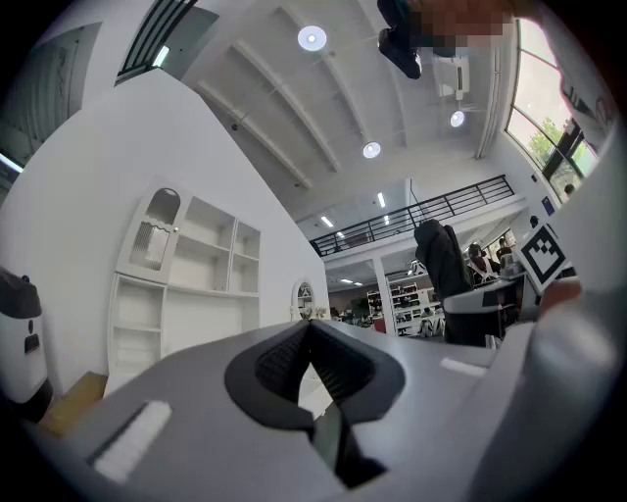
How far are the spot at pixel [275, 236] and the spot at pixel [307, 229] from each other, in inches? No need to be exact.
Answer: 205 inches or so.
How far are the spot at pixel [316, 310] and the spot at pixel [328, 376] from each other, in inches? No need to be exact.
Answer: 87 inches or so.
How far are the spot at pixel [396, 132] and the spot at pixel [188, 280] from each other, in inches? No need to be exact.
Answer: 268 inches or so.
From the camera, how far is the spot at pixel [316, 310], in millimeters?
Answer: Somewhere near 2108 millimeters.
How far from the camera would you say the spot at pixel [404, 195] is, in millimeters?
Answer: Depth: 5782 millimeters.
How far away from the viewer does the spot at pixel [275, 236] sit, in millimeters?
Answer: The depth is 1959 millimeters.
